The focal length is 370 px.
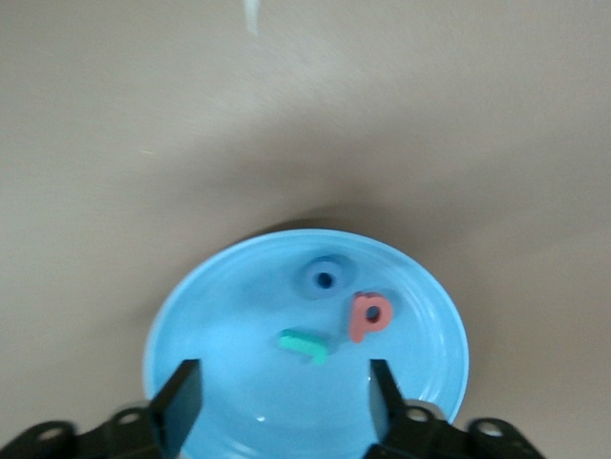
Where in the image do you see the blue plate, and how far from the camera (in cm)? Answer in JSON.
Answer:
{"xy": [221, 334], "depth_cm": 23.0}

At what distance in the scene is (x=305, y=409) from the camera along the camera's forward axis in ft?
0.817

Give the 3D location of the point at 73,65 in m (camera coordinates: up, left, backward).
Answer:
(0.090, 0.126, -0.196)

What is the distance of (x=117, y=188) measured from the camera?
21.5cm

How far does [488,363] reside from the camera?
0.845 feet

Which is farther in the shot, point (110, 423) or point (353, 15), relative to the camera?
point (353, 15)

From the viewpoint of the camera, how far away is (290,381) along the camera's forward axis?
24.3cm

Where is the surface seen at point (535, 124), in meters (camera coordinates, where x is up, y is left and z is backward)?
(0.064, -0.132, -0.214)

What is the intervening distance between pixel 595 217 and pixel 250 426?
26.1cm

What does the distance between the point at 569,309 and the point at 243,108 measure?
0.815ft

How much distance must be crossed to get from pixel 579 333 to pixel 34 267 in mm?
360

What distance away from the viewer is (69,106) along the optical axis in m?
0.202

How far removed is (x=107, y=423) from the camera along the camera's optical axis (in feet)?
0.356

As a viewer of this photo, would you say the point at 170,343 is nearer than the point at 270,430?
Yes

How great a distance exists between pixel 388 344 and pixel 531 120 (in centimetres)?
16.0

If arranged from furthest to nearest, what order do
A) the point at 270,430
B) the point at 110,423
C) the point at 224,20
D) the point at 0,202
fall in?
the point at 270,430
the point at 0,202
the point at 224,20
the point at 110,423

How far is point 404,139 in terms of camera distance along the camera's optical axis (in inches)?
8.41

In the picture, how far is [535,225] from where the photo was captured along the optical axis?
23.1 centimetres
